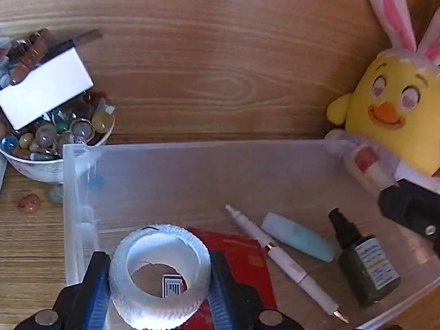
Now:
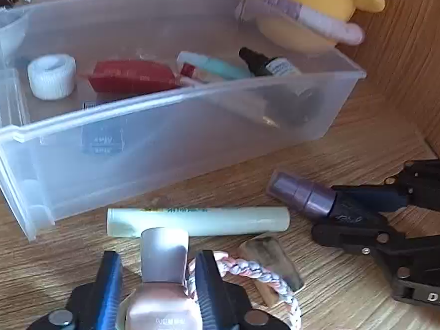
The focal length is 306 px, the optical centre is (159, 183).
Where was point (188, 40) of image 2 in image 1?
[279, 188]
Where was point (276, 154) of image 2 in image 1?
out of view
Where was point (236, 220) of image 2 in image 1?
out of view
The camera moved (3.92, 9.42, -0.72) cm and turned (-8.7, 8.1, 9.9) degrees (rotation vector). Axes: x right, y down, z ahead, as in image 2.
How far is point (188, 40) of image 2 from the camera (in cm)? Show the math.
Match in image 1: (279, 188)
Lens distortion: too large to triangulate
Estimated depth ≈ 28.8 cm
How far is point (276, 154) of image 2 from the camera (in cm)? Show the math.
Match in image 1: out of view, so can't triangulate
Estimated depth ≈ 22.3 cm
